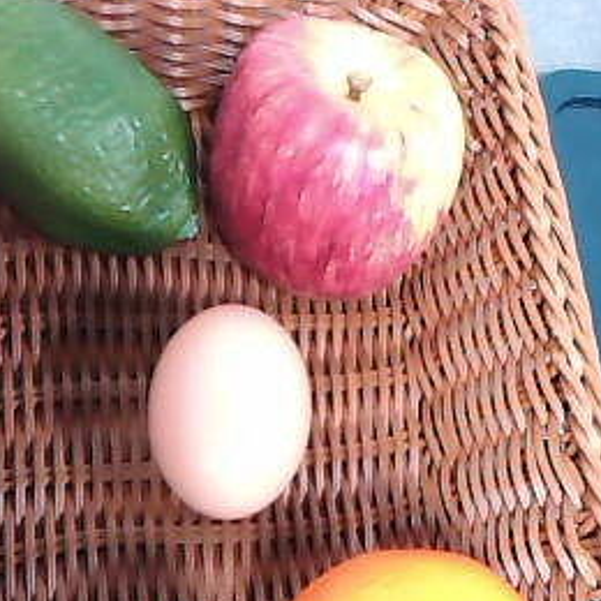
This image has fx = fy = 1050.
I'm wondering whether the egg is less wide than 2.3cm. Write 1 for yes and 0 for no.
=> 0
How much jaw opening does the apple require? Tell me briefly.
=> Best guess: 6.9cm.
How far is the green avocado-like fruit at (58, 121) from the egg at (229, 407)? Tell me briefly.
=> Just about 8.5cm.
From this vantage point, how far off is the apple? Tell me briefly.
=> Looks like 27.0cm.
